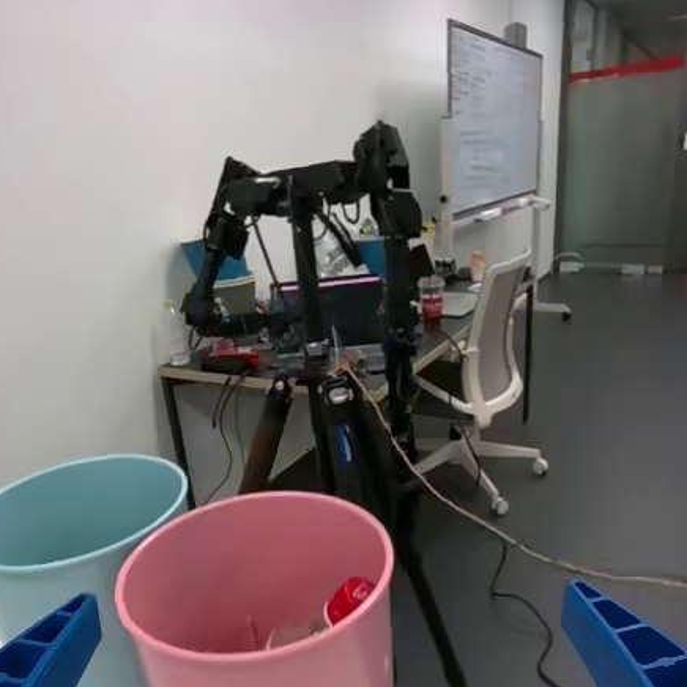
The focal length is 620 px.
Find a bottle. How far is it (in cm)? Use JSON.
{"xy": [175, 353], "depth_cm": 207.9}
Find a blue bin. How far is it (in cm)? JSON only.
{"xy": [22, 553], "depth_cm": 50.5}
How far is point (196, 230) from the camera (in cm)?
207.3
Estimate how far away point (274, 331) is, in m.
1.277
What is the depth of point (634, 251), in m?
6.042
